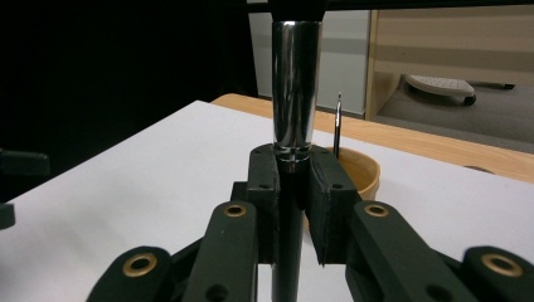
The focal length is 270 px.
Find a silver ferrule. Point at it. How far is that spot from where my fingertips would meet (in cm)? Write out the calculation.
Where the fingertips would meet: pixel (287, 166), depth ≈ 11.2 cm
Silver ferrule: pixel (297, 34), depth ≈ 6.5 cm
Forward = object depth - fingertip depth = 6.5 - 11.2 = -4.7 cm
Right of the fingertips ≈ -0.1 cm
Down from the fingertips ≈ -3.4 cm
Total distance = √(forward² + right² + down²) = √((-4.7)² + (-0.1)² + (-3.4)²) = 5.8 cm
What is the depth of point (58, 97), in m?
0.945
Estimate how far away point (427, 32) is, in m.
1.202
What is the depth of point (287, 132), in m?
0.075
